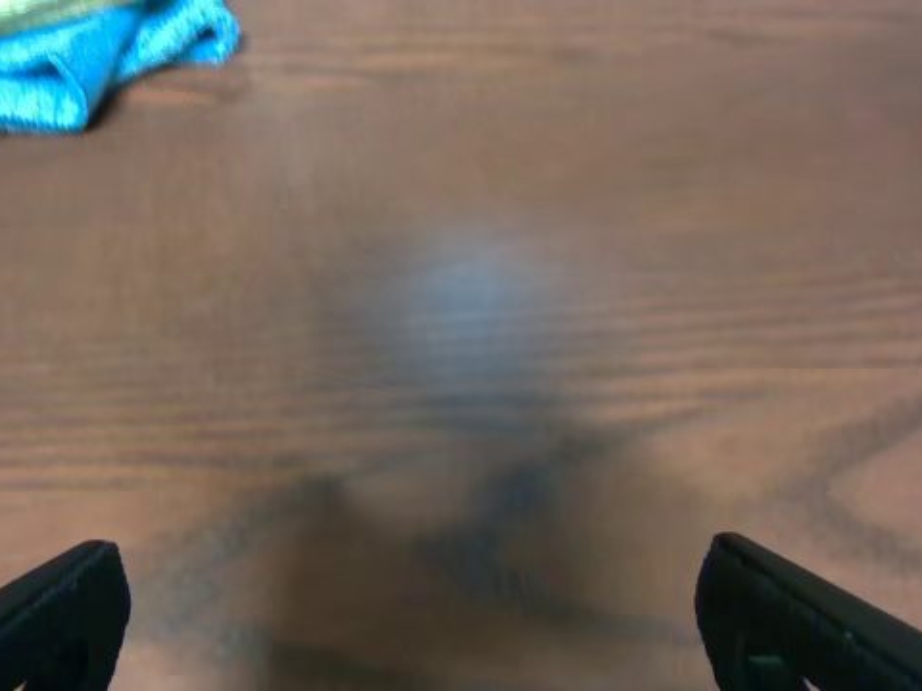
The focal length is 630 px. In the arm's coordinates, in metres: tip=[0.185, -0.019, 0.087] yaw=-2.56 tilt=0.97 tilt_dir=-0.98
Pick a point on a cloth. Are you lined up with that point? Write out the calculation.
Cloth: at (22, 83)
Where the gripper would land if lowered vertically: (398, 629)
Error right in the image ≈ -0.160 m
Error up in the image ≈ 0.202 m
Image right, in the arm's axes = (cos(yaw), sin(yaw)) = (cos(-2.56), sin(-2.56)) = (-0.836, -0.549)
Image up, in the arm's axes = (-sin(yaw), cos(yaw)) = (0.549, -0.836)
Move = error right * image right + error up * image up = -0.160 * (-0.836, -0.549) + 0.202 * (0.549, -0.836) = (0.245, -0.081) m
Goal = tip + move = (0.185, -0.019) + (0.245, -0.081) = (0.430, -0.100) m
Length of the move = sqrt(0.245^2 + (-0.081)^2) = 0.258 m
Lined up (within 0.02 m)? 0.258 >= 0.02, so no
